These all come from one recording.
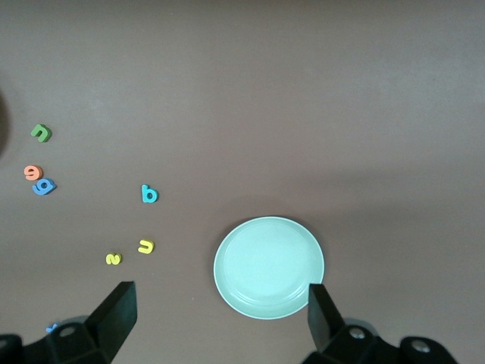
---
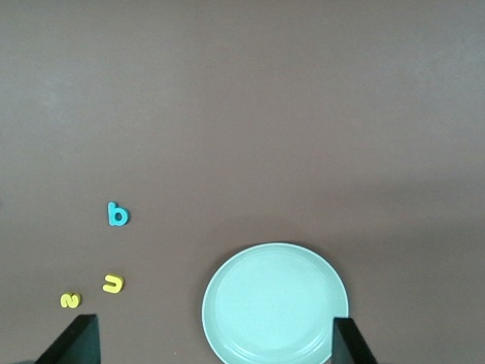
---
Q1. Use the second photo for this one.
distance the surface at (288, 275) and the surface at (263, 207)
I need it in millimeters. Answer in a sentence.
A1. The direct distance between the surface at (288, 275) and the surface at (263, 207) works out to 104 millimeters.

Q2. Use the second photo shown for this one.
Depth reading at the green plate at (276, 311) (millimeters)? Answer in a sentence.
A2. The camera is separated from the green plate at (276, 311) by 560 millimeters.

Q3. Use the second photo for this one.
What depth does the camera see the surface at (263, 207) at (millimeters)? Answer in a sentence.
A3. Relative to the camera, the surface at (263, 207) sits at a depth of 543 millimeters.

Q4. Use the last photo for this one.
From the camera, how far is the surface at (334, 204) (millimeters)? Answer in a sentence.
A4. The surface at (334, 204) has a depth from the camera of 544 millimeters.

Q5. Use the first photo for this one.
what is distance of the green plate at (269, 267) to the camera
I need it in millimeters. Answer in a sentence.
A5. From the look of it, the green plate at (269, 267) is 547 millimeters from the camera.

